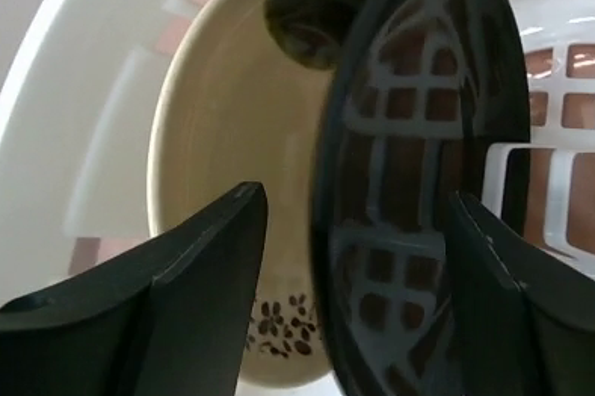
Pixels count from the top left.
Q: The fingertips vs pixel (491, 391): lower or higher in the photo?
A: higher
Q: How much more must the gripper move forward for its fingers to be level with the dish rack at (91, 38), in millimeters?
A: 60 millimeters
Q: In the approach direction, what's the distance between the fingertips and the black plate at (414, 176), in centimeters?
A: 1.7 centimeters
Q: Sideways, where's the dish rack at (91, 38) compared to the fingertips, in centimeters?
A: 8.5 centimeters left
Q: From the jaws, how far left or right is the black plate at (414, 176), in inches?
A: 0.7 inches right
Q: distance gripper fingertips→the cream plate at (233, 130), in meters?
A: 0.056 meters
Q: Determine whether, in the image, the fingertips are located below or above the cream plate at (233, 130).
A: below
